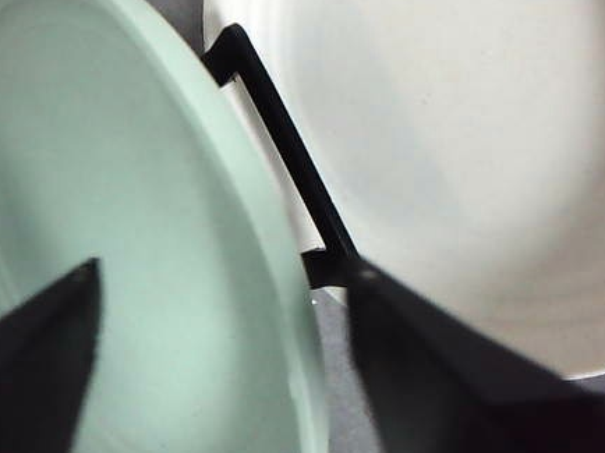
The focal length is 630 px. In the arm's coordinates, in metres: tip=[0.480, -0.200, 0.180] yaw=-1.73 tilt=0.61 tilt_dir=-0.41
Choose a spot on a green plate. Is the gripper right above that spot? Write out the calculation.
Green plate: pixel (53, 128)
Where the gripper would land: (206, 281)
Gap right in the image ~ -0.043 m
Gap up in the image ~ 0.048 m
Image right, in the arm's axes = (cos(yaw), sin(yaw)) = (cos(-1.73), sin(-1.73)) = (-0.159, -0.987)
Image up, in the arm's axes = (-sin(yaw), cos(yaw)) = (0.987, -0.159)
Move = gap right * image right + gap up * image up = -0.043 * (-0.159, -0.987) + 0.048 * (0.987, -0.159) = (0.054, 0.035) m
Target = tip + move = (0.480, -0.200) + (0.054, 0.035) = (0.534, -0.165) m
Length of the move = sqrt(0.054**2 + 0.035**2) = 0.064 m
Lined up (within 0.02 m)? 0.064 >= 0.02, so no
